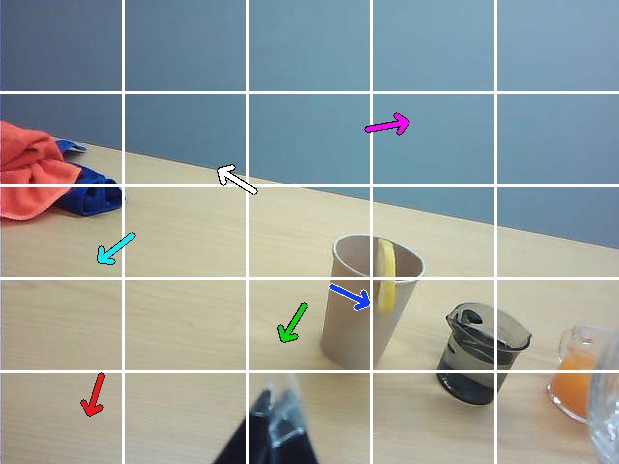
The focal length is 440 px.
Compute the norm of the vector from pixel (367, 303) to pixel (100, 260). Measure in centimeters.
26.8 cm
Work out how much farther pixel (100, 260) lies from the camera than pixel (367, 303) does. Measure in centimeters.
10.6 cm
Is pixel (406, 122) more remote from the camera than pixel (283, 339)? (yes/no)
yes
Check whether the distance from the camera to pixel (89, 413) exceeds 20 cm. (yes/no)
yes
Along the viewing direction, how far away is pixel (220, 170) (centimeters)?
76.1 cm
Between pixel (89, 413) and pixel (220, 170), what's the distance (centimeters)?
53.5 cm
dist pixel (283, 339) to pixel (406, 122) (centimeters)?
48.1 cm
